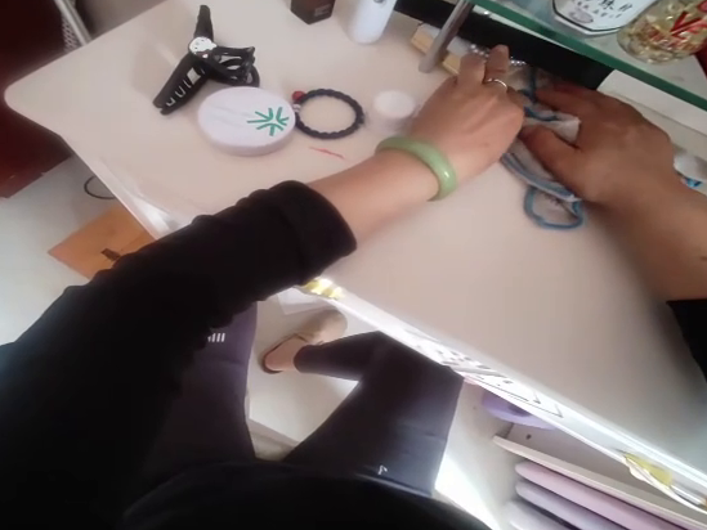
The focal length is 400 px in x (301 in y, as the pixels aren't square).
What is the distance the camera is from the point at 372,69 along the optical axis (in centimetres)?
35.7

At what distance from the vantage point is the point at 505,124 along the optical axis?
0.981 ft

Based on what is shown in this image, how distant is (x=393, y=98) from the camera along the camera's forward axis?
1.031 feet

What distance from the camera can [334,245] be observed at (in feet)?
0.830

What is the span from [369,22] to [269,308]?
802 mm

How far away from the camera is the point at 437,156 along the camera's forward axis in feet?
0.851

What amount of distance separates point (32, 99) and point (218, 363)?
1.312ft

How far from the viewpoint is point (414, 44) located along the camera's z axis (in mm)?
367

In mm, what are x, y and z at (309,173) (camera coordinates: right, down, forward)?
(-36, -97, 313)

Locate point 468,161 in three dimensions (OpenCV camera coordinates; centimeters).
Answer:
(8.0, -9.7, 29.2)

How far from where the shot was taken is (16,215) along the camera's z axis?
872 millimetres

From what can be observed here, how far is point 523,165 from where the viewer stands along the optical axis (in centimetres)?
35.2

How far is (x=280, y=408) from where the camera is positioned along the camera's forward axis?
0.864 metres

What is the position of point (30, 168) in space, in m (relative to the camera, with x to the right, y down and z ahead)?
(-0.739, -0.293, 0.815)
